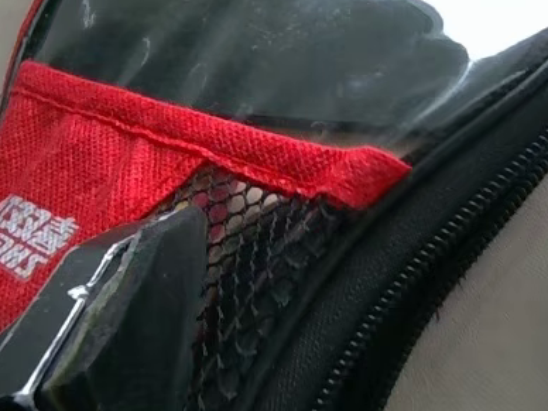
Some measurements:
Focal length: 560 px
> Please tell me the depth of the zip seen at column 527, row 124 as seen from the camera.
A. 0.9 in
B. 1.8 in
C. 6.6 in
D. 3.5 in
D
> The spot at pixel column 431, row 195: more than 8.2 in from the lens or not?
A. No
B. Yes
A
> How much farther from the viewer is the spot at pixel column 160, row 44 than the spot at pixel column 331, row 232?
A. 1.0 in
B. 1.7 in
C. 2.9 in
B
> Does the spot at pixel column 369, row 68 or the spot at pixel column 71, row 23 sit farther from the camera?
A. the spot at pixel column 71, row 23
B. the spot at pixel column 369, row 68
A
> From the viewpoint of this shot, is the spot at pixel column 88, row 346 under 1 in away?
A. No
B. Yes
A
